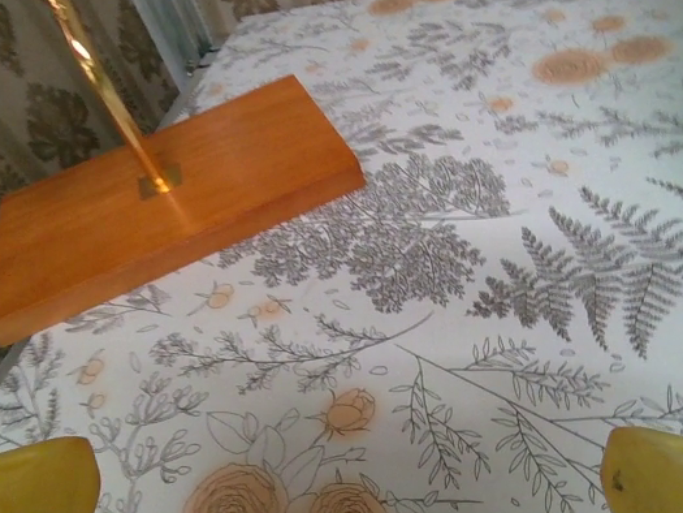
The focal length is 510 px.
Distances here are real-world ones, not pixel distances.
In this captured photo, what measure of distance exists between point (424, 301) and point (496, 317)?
0.031 meters

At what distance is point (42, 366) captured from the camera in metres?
0.247

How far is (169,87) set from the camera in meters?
0.510

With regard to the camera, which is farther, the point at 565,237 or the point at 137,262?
the point at 137,262

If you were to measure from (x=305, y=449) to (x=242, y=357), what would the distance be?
0.054 meters

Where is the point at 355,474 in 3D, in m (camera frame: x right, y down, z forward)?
(0.005, 0.078, 0.177)

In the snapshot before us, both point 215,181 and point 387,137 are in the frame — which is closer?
point 215,181

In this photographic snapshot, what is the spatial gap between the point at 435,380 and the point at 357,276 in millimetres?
66

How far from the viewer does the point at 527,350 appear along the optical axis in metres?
0.194

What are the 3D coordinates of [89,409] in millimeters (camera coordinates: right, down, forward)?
(-113, 69, 223)

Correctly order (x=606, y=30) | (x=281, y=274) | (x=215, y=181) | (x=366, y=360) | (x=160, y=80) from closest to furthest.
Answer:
(x=366, y=360) → (x=281, y=274) → (x=215, y=181) → (x=606, y=30) → (x=160, y=80)

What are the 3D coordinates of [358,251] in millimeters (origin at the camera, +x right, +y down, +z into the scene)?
(8, -2, 250)

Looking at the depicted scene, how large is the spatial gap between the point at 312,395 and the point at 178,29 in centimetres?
43.2

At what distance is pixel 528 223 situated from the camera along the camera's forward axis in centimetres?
23.7

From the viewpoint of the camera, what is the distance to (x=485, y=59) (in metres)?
0.340

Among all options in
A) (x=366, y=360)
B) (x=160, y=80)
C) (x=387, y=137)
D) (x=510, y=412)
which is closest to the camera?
(x=510, y=412)

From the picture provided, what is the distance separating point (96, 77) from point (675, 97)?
300 millimetres

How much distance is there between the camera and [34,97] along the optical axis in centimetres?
36.2

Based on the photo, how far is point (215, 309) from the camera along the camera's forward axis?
24.7 cm

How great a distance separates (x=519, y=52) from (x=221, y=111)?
200 millimetres

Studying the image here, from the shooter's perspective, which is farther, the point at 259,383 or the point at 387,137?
the point at 387,137

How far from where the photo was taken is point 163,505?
0.609ft

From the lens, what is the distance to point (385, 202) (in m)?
0.270
